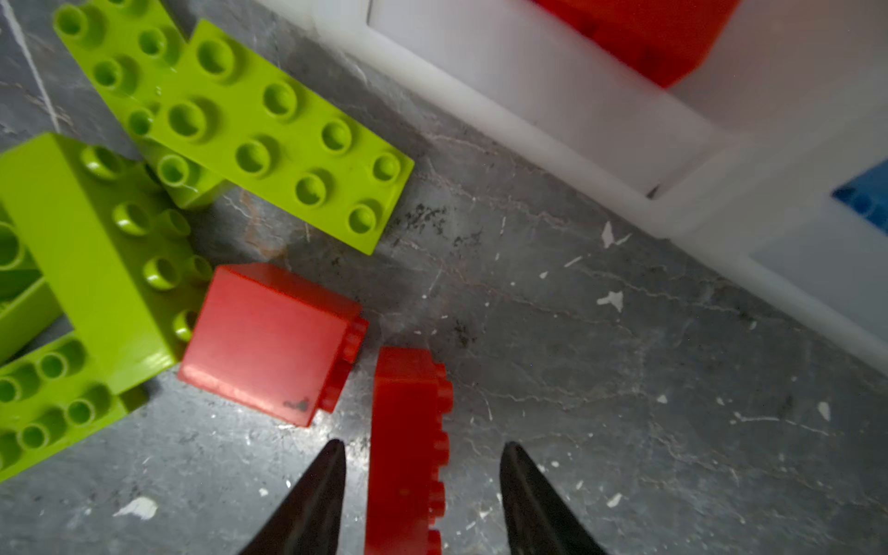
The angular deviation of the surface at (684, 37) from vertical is 61°.
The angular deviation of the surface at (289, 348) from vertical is 88°.
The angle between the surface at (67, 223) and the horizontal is 1°.
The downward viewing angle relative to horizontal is 81°.
